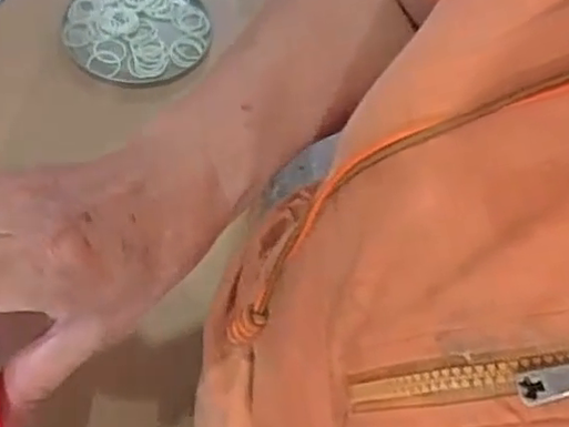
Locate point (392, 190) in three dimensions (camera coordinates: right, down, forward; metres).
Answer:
(0.030, -0.008, 0.212)

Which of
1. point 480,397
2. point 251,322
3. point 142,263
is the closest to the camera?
point 480,397

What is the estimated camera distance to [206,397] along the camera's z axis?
39.9cm

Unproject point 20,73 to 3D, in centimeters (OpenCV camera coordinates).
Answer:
(-27.8, -14.6, 66.6)

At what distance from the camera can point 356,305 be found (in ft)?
0.725

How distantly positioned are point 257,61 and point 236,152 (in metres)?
0.055

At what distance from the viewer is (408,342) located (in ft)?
0.657

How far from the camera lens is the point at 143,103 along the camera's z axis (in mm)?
705

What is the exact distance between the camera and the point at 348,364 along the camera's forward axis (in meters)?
0.226

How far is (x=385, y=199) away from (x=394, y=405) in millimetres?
57

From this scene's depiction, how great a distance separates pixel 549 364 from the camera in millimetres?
186

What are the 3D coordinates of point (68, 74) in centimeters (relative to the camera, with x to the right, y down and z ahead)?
(-23.0, -14.6, 68.0)

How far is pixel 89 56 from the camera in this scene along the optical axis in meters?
0.704

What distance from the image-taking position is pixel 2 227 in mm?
194

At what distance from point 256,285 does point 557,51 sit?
0.810 feet

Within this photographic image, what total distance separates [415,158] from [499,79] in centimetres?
3.1

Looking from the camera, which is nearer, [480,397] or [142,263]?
[480,397]

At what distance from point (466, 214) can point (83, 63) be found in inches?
23.48

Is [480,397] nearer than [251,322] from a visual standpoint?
Yes

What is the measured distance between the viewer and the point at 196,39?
2.427 ft

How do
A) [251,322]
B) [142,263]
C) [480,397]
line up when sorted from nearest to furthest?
[480,397]
[142,263]
[251,322]

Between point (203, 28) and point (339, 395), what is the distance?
0.586 meters
